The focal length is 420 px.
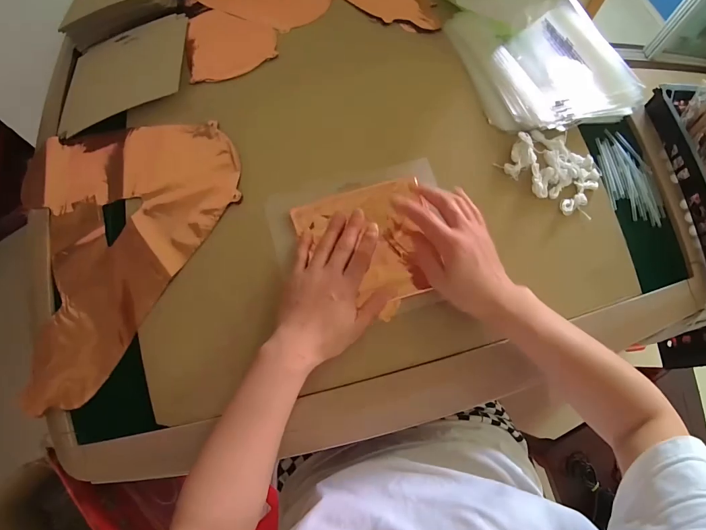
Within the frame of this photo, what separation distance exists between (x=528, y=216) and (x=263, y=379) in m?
0.34

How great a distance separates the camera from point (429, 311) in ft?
1.39

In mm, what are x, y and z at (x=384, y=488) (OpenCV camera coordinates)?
(26, 210, 350)

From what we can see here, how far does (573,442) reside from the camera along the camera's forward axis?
2.352 ft

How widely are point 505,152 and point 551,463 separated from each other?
0.63m

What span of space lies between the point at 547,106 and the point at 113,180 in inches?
22.48

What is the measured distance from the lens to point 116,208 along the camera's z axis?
467mm

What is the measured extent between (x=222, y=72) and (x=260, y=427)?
1.482 ft

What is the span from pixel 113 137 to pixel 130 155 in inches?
2.22

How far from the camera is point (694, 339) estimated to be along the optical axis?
0.52 meters

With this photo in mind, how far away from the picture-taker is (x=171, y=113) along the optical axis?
0.49m

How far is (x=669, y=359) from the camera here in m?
0.58

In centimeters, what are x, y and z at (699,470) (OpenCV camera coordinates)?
(23.7, 13.6, 18.3)

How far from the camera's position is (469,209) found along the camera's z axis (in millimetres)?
402

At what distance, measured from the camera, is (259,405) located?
33.8 centimetres

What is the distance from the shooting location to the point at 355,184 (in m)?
0.45

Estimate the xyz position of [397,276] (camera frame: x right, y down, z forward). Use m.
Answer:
(0.047, 0.012, 0.444)

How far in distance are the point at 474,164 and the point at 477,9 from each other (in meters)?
0.26
